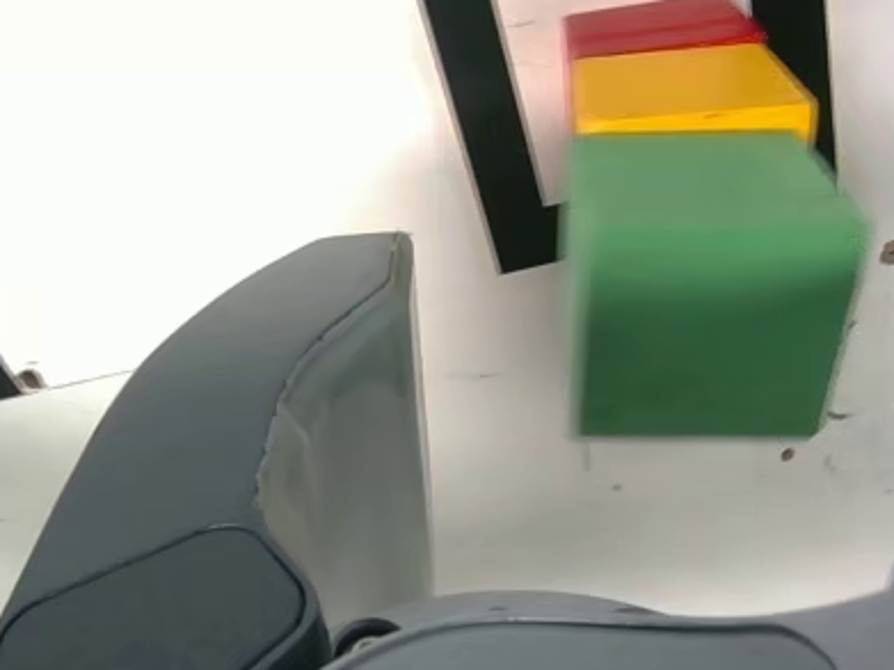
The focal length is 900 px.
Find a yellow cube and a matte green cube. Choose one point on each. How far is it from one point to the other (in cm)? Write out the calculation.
Yellow cube: at (719, 90), depth ≈ 16.8 cm
Matte green cube: at (714, 245), depth ≈ 13.1 cm
Gap in the image plane ≈ 3.6 cm
Depth gap = 16.8 - 13.1 = 3.7 cm
Straight-line distance = sqrt(gap in the image plane^2 + depth gap^2) = sqrt(3.6^2 + 3.7^2) = 5.2 cm
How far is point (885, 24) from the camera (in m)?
0.22
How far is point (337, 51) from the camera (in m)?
0.24
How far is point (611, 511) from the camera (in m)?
0.32
